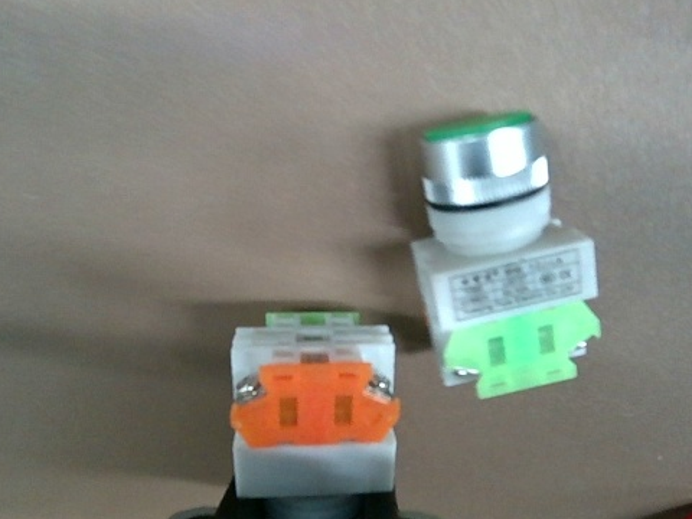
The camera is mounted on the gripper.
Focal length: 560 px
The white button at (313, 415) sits 12 cm from the camera.
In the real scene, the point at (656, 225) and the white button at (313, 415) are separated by 10 cm, point to point.
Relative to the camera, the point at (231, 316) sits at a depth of 15 cm.
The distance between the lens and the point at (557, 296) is 12 cm.
